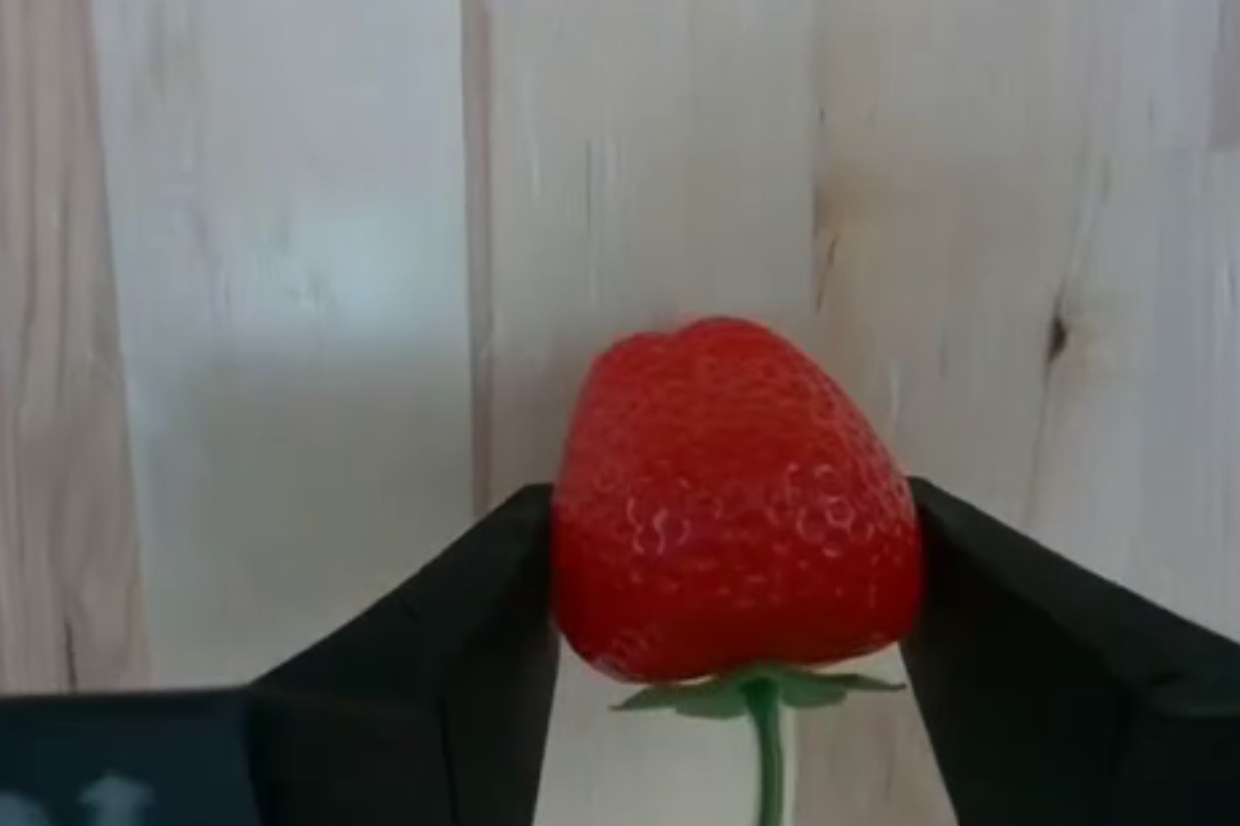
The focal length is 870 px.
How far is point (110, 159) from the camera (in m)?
0.105
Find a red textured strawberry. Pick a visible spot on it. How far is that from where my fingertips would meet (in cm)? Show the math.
Where the fingertips would meet: pixel (722, 522), depth: about 11.0 cm
Red textured strawberry: pixel (730, 506), depth: about 8.7 cm
Forward = object depth - fingertip depth = 8.7 - 11.0 = -2.3 cm
Right of the fingertips: about -0.1 cm
Down from the fingertips: about -0.5 cm
Total distance = sqrt(forward^2 + right^2 + down^2) = sqrt((-2.3)^2 + (-0.1)^2 + (-0.5)^2) = 2.4 cm
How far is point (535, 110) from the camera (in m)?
0.106
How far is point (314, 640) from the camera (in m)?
0.115
